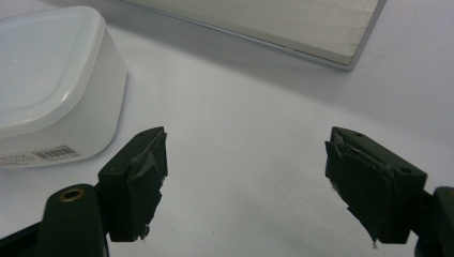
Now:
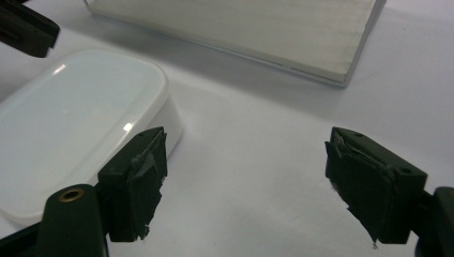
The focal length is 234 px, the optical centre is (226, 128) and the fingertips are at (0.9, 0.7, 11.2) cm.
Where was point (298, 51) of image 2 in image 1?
[301, 31]
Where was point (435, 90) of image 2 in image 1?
[444, 74]
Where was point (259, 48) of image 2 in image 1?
[260, 28]
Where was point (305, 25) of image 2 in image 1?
[310, 3]
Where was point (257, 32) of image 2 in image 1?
[257, 10]
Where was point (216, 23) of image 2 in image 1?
out of view
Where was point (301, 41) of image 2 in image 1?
[305, 20]
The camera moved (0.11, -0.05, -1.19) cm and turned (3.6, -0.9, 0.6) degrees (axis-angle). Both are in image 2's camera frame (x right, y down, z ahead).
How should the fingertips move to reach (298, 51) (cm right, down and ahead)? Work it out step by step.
In image 1: (301, 31)
Lens distortion: small
Without the rotation = (301, 31) rotated by (-3.6, 0.9, -0.6) degrees = (302, 47)
Disparity in x = 302 - 298 = 4 px, too small to triangulate
Estimated depth ≈ 23.8 cm
Right of the camera = (x - centre x) * depth / focal length = (298 - 226) * 23.8 / 234 = 7.3 cm
Down from the camera = (y - centre y) * depth / focal length = (51 - 128) * 23.8 / 234 = -7.8 cm
From the fingertips = (right, down, depth) - fingertips = (7.3, -7.8, 23.8) - (0.9, 0.7, 11.2) = (6.4, -8.5, 12.6) cm
If I closed now, would that point be between the fingertips? no
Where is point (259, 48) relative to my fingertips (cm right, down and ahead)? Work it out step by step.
In image 1: (260, 28)
Lens distortion: small
Without the rotation = (260, 28) rotated by (-3.6, 0.9, -0.6) degrees = (262, 44)
Disparity in y = 44 - 48 = -4 px, too small to triangulate
Estimated depth ≈ 25.0 cm
Right of the camera = (x - centre x) * depth / focal length = (259 - 226) * 25.0 / 234 = 3.5 cm
Down from the camera = (y - centre y) * depth / focal length = (48 - 128) * 25.0 / 234 = -8.5 cm
From the fingertips = (right, down, depth) - fingertips = (3.5, -8.5, 25.0) - (0.9, 0.7, 11.2) = (2.6, -9.2, 13.8) cm
If I closed now, would that point be between the fingertips? no
